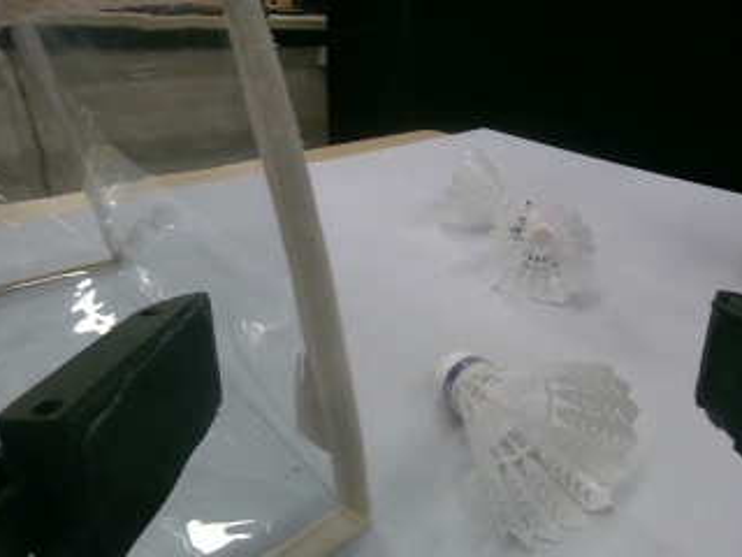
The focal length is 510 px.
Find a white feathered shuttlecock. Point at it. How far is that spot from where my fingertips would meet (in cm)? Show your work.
Where the fingertips would meet: pixel (448, 312), depth ≈ 11.4 cm
White feathered shuttlecock: pixel (485, 200), depth ≈ 37.7 cm
Ahead = object depth - fingertip depth = 37.7 - 11.4 = 26.3 cm
Right of the fingertips ≈ 5.0 cm
Down from the fingertips ≈ -6.6 cm
Straight-line distance = sqrt(ahead^2 + right^2 + down^2) = sqrt(26.3^2 + 5.0^2 + (-6.6)^2) = 27.6 cm
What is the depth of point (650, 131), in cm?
81.5
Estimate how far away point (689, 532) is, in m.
0.177
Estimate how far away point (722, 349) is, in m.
0.085
